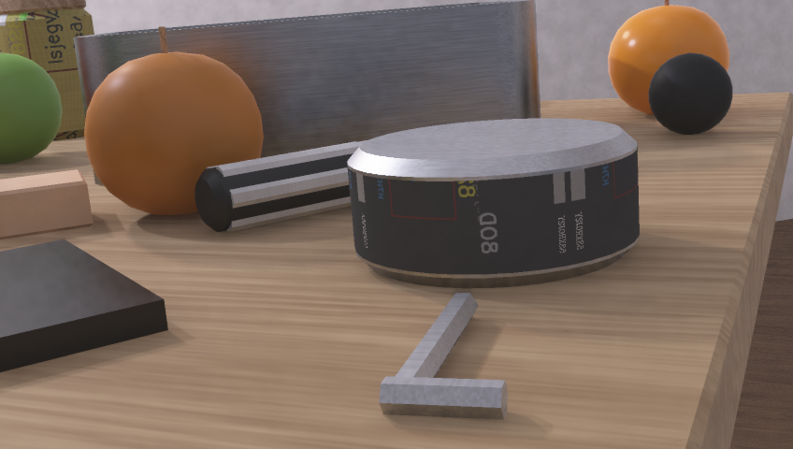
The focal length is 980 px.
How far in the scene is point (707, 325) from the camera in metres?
0.221

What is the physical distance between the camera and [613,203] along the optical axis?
26.5cm

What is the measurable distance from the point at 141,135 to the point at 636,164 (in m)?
0.179

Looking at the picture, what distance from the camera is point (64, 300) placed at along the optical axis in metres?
0.252

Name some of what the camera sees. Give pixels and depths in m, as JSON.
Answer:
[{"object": "hex key", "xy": [442, 393], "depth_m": 0.182}, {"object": "ball", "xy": [690, 94], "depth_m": 0.466}]

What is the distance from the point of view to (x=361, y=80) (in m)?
0.473

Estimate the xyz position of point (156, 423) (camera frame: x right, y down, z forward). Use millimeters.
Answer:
(-47, 39, 192)

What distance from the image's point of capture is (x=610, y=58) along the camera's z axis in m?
0.557

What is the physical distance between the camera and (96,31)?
2.969 m

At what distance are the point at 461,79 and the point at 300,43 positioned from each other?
0.080 metres

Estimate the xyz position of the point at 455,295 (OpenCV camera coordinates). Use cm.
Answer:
(1.4, 1.7, 23.7)

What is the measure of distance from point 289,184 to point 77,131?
38.3 centimetres

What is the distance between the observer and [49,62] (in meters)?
0.668

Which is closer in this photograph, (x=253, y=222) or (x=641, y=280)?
(x=641, y=280)

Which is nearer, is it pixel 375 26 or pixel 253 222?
pixel 253 222

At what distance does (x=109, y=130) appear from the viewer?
36.1cm

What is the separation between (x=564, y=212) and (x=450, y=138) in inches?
2.03

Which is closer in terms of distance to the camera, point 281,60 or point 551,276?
point 551,276
